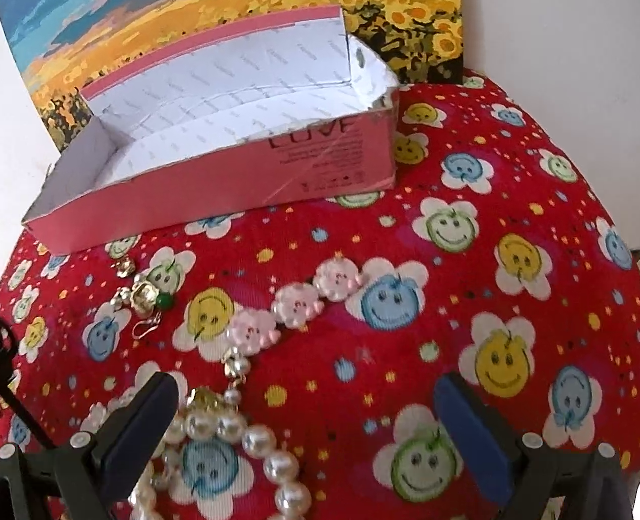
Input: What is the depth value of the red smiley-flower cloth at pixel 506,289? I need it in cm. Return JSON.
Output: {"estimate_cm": 12.8}
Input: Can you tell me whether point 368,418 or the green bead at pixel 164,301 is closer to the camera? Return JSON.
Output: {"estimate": "point 368,418"}
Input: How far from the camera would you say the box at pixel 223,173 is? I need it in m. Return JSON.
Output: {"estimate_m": 0.151}
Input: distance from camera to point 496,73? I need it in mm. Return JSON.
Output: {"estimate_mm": 281}
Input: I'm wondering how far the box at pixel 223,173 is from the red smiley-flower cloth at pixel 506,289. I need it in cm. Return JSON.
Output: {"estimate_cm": 15.1}
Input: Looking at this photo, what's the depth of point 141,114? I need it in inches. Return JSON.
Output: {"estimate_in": 10.4}
